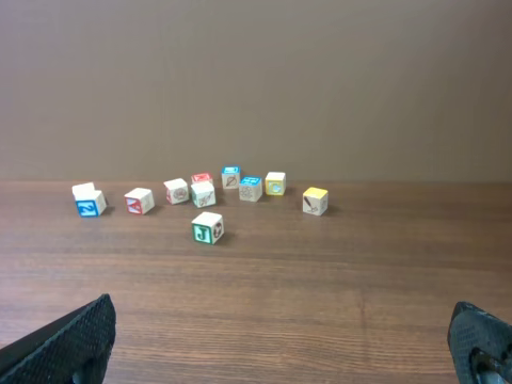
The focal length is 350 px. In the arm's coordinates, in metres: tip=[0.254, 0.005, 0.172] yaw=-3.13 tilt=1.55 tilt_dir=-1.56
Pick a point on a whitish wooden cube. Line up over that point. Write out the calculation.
Whitish wooden cube: at (208, 223)
Spot straight below the gripper: below the picture
Offset right in the picture: about -0.100 m
Offset up in the picture: about 0.321 m
Picture right, in the arm's axes = (cos(yaw), sin(yaw)) = (cos(-3.13), sin(-3.13)) = (-1.000, -0.012)
Picture up, in the arm's axes = (-sin(yaw), cos(yaw)) = (0.012, -1.000)
Move = offset right * picture right + offset up * picture up = -0.100 * (-1.000, -0.012) + 0.321 * (0.012, -1.000) = (0.104, -0.320) m
Goal = tip + move = (0.254, 0.005) + (0.104, -0.320) = (0.358, -0.315) m
Length of the move = sqrt(0.104^2 + (-0.320)^2) = 0.336 m
Lined up before moving (within 0.02 m)? 0.336 >= 0.02, so no
